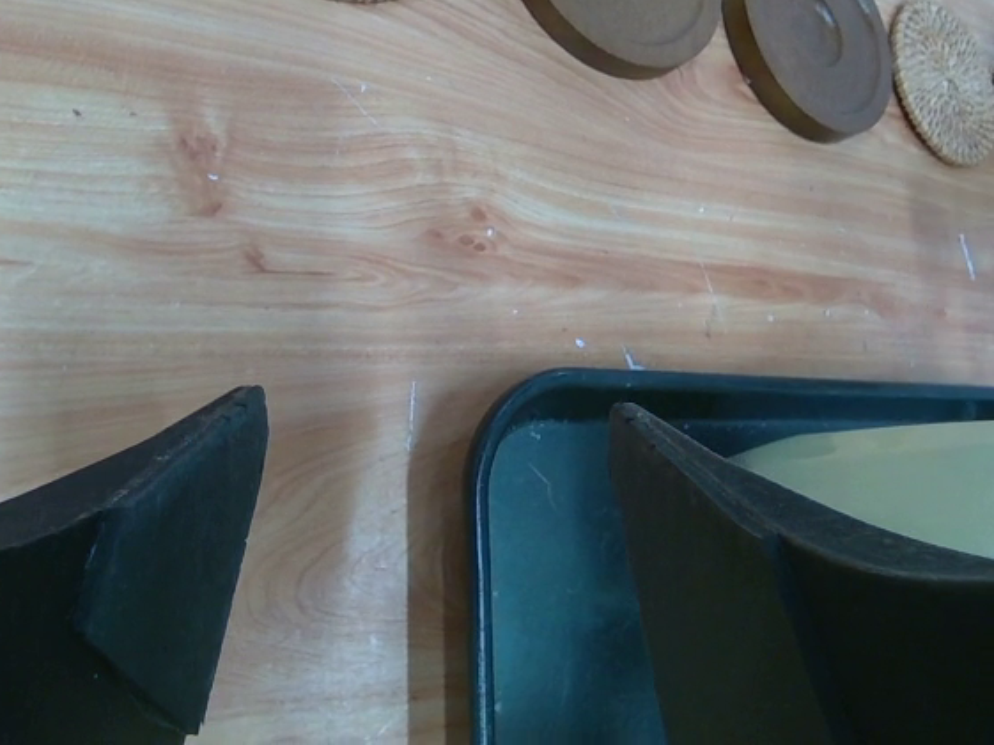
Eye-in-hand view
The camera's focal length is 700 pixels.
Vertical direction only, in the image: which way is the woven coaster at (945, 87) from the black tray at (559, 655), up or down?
Up

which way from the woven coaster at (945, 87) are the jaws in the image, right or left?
Left

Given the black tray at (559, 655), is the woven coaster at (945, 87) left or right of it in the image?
Right

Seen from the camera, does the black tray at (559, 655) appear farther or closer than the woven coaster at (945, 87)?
Closer

